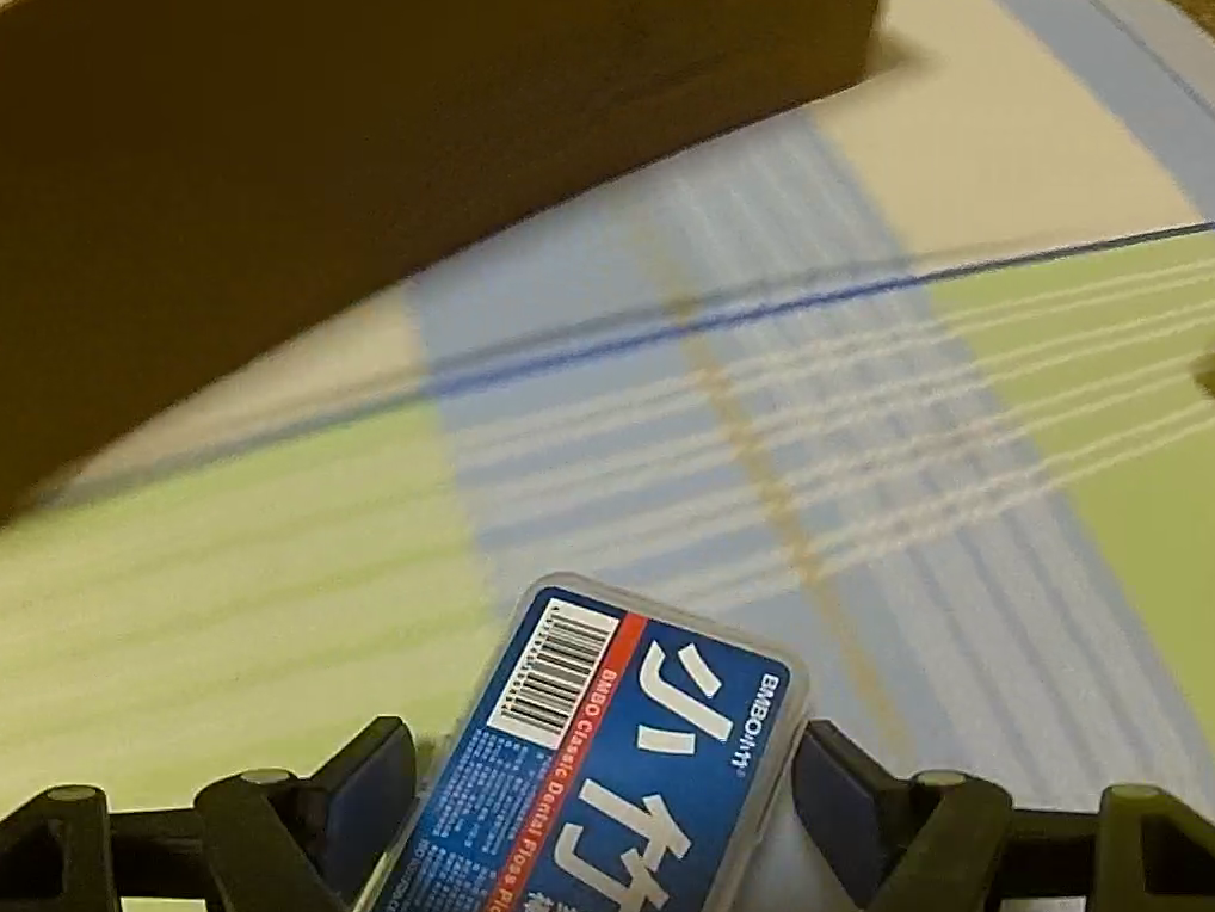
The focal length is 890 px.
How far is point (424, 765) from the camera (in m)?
0.170
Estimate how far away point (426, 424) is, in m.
0.211
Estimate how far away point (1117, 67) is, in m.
0.324
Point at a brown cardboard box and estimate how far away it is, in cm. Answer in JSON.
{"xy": [155, 165], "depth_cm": 15.4}
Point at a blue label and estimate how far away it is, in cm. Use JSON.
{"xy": [580, 817], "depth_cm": 13.0}
